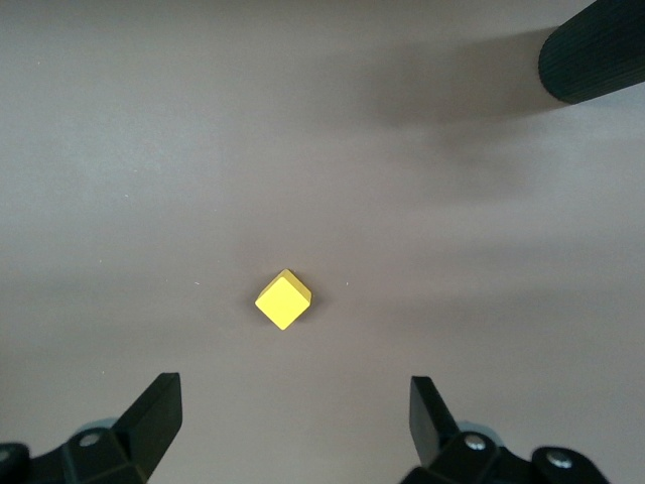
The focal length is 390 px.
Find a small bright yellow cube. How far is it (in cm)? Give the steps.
Position in the image: (285, 297)
Opposite edges: (269, 284), (299, 315)
Size in the image = sqrt((299 - 269)**2 + (315 - 284)**2) = 43 px
Physical size ~ 5.2 cm
Distance from the camera = focal length * physical size / size in the image = 390 * 5.2 / 43 = 47.2 cm
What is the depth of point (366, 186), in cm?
50.0
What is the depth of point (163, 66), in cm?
48.0
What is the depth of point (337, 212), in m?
0.505
